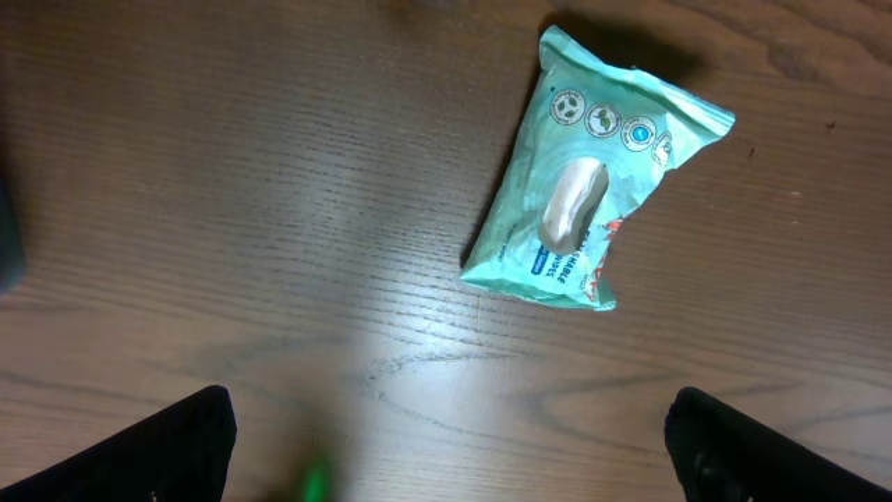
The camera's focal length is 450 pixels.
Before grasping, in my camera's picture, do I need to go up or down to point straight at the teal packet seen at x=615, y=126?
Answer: up
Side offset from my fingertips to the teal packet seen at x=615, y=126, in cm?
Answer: right by 6.7
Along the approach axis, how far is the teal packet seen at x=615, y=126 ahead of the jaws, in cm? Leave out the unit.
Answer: 11.4
